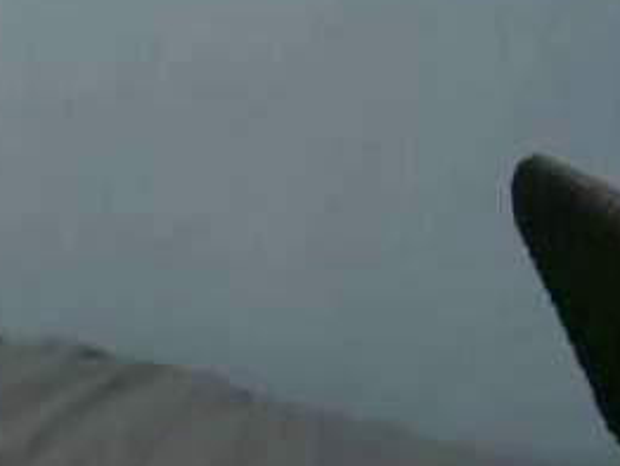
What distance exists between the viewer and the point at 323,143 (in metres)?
0.721

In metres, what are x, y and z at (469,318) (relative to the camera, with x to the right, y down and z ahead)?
(0.135, 0.055, 0.722)

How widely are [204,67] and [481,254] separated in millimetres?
277

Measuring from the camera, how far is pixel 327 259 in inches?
29.11

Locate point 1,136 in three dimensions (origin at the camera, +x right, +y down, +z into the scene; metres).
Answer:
(-0.333, -0.078, 0.784)

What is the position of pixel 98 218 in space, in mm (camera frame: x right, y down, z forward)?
(-221, -11, 780)

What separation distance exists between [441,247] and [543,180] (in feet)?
1.950

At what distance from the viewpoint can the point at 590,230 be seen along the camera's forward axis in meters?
0.119

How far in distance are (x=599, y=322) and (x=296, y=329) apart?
643 mm

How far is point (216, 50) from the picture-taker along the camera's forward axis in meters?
0.720

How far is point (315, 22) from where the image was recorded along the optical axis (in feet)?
2.290

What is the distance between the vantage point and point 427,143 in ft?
2.310

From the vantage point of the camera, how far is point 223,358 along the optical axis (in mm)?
777

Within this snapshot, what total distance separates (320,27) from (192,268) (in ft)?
0.717

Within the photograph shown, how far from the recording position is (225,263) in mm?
760

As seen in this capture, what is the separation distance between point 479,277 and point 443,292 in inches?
1.24

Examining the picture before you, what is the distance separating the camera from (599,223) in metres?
0.118

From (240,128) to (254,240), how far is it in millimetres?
82
